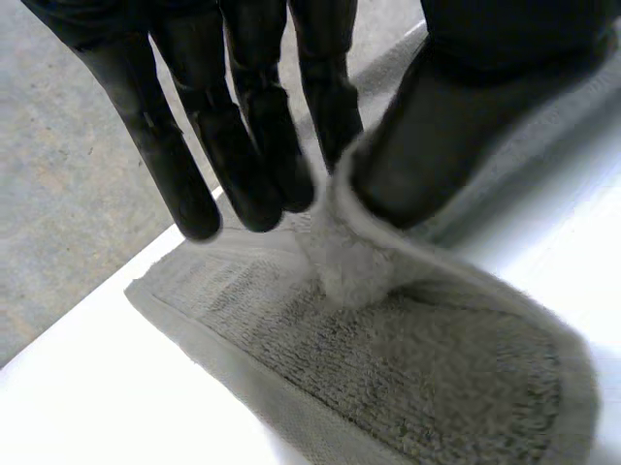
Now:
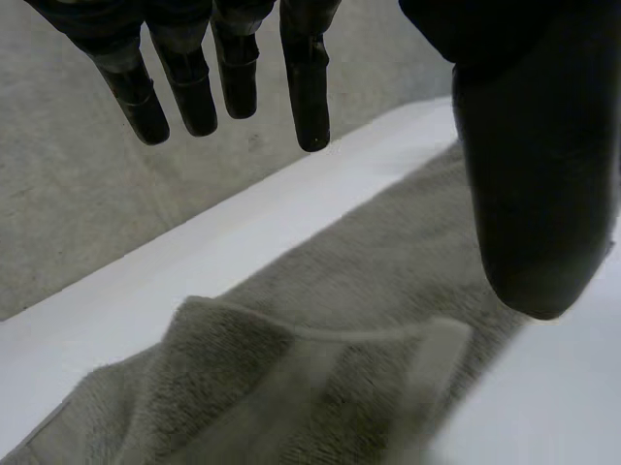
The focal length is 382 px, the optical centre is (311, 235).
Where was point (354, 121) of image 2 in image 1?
out of view
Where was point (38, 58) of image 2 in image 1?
out of view
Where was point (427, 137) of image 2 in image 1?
out of view
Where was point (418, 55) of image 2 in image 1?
out of view
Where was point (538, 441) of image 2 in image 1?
out of view
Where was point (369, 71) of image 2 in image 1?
out of view
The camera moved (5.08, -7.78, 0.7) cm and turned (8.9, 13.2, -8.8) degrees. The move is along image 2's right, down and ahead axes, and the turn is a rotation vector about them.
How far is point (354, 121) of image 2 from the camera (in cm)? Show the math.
In image 1: out of view, so can't triangulate
Depth ≈ 87.7 cm
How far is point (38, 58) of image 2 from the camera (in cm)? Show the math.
In image 1: out of view, so can't triangulate
Depth ≈ 50.3 cm
